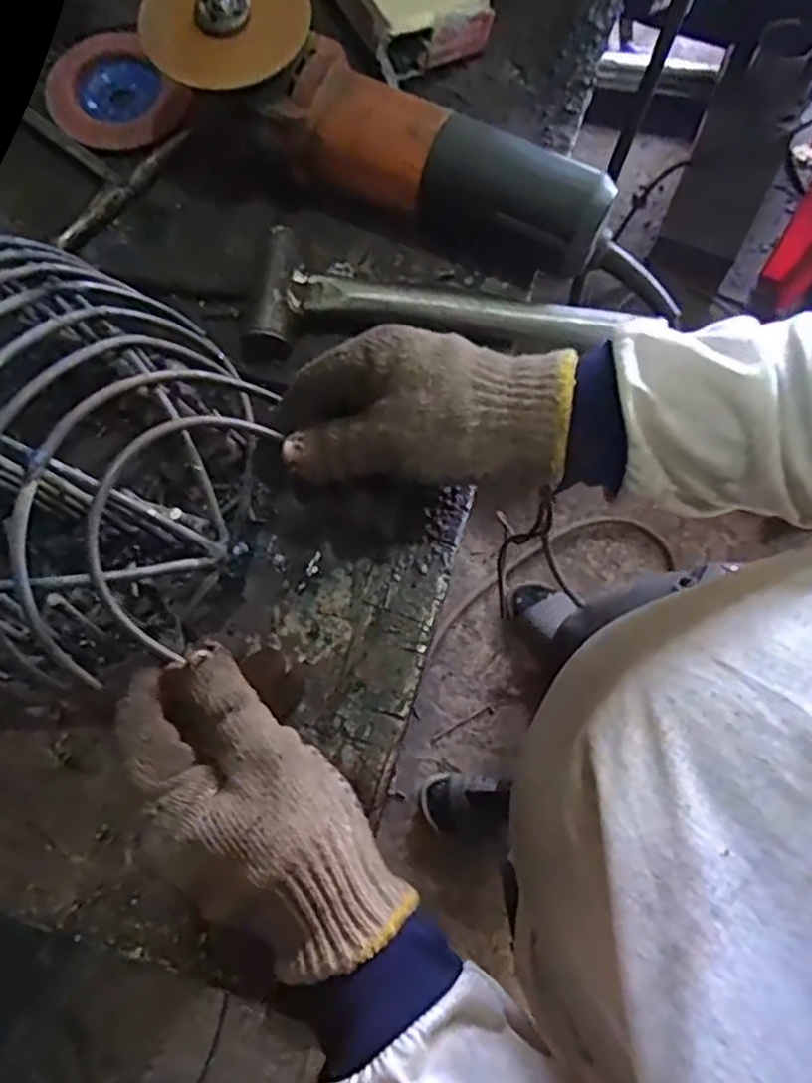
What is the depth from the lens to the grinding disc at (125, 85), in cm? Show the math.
Opposite edges: (67, 49), (155, 144)
True size across the line of sight ~ 8.9 cm
Apparent size = sqrt((155 - 67)**2 + (144 - 49)**2) = 129 px
Focal length ~ 710 px
Depth = focal length * true size / apparent size = 710 * 8.9 / 129 = 49.0 cm
